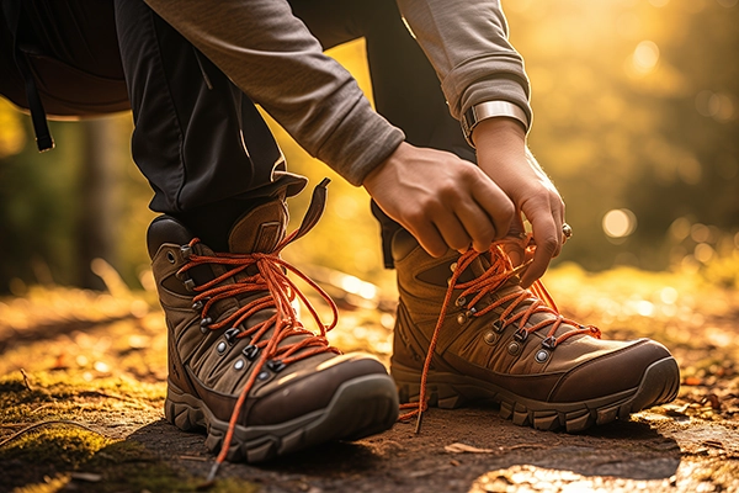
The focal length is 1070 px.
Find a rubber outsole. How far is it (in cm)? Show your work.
Location: (541, 409)
Edges: (398, 392), (671, 399)
Apparent span = sqrt((671 - 398)^2 + (399 - 392)^2) = 273 px
Physical span: about 27.7 cm
Distance = focal length * physical span / apparent span = 1070 * 27.7 / 273 = 108.6 cm
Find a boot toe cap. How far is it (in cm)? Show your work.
Location: (611, 372)
Edges: (549, 396), (669, 351)
Apparent span = sqrt((669 - 549)^2 + (396 - 351)^2) = 128 px
Physical span: about 12.5 cm
Distance = focal length * physical span / apparent span = 1070 * 12.5 / 128 = 104.5 cm
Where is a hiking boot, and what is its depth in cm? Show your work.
Location: (511, 345)
Edges: (400, 303), (671, 399)
Apparent span = sqrt((671 - 400)^2 + (399 - 303)^2) = 288 px
Physical span: about 30.6 cm
Distance = focal length * physical span / apparent span = 1070 * 30.6 / 288 = 113.7 cm
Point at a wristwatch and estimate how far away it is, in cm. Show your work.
Location: (490, 114)
Edges: (460, 122), (521, 109)
Apparent span = sqrt((521 - 460)^2 + (122 - 109)^2) = 62 px
Physical span: about 6.2 cm
Distance = focal length * physical span / apparent span = 1070 * 6.2 / 62 = 107.0 cm
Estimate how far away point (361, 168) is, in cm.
93.9
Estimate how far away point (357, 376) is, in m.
0.924
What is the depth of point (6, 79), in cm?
128.2
